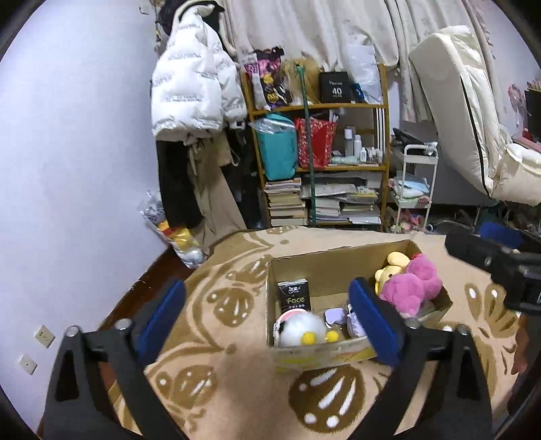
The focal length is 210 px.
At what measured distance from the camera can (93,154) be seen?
684 mm

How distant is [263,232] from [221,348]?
37.9 cm

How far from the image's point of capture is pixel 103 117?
0.692 metres

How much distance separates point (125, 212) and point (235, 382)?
3.270 ft

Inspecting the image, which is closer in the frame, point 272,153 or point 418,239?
point 418,239

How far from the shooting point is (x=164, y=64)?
574 mm

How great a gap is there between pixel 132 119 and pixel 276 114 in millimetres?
781

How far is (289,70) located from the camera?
84.8 cm

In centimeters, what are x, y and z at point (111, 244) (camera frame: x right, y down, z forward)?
(-77.7, 11.5, 82.5)

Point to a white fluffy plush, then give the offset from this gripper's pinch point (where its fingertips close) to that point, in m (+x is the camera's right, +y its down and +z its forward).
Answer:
(299,333), offset (0.035, 0.085, 0.067)

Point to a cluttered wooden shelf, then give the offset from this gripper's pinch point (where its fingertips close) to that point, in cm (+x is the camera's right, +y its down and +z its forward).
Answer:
(321, 162), offset (27.5, -32.8, 87.5)

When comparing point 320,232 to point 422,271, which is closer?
point 422,271

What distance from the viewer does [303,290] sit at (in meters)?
0.309

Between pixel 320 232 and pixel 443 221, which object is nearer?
pixel 320 232

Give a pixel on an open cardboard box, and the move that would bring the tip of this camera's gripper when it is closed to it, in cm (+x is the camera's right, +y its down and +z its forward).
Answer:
[325, 264], offset (9.0, 3.3, 18.1)

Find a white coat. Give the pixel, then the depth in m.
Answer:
[193, 88], 0.622 m

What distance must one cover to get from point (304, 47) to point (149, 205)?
123.2 cm

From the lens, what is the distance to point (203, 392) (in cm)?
22.9

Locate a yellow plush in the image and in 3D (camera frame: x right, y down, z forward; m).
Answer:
(392,267), at (0.195, 0.073, 0.278)

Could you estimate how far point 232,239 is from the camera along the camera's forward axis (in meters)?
0.633

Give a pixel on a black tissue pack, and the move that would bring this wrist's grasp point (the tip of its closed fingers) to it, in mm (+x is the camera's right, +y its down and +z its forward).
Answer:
[295, 300], offset (44, 88, 177)

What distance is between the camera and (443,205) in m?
1.158

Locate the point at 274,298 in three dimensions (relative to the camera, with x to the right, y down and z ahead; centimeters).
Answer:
(1.0, 11.6, 30.0)
